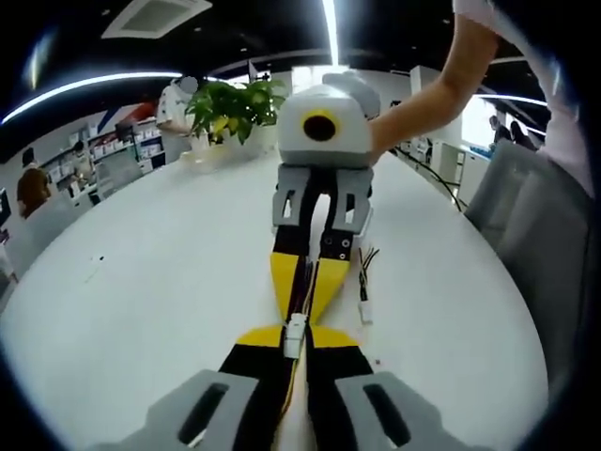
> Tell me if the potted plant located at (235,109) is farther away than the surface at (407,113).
yes
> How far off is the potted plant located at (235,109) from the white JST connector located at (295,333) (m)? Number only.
0.628
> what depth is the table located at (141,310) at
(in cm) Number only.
13.7
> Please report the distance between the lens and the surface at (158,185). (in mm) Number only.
531
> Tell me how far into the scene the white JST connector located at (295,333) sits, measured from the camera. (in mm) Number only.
116
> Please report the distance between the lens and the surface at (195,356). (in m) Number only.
0.108
